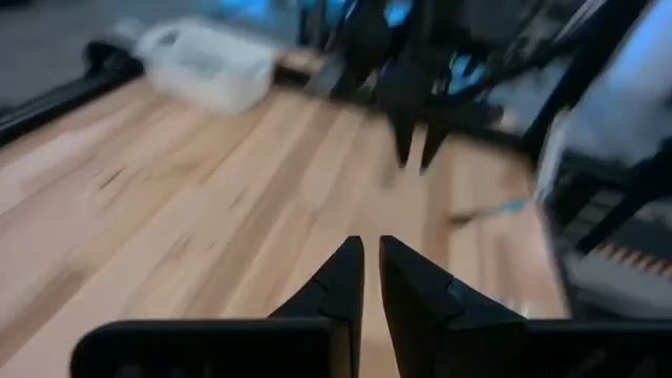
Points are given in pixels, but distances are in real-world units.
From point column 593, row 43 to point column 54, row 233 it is 75.5 centimetres.
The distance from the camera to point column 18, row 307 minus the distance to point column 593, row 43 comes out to -22.0 centimetres.
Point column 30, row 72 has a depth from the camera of 205.4 centimetres.
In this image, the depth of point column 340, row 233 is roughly 42.4 centimetres.
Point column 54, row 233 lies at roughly 35.0 centimetres from the camera.
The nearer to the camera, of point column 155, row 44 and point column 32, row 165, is point column 32, row 165.
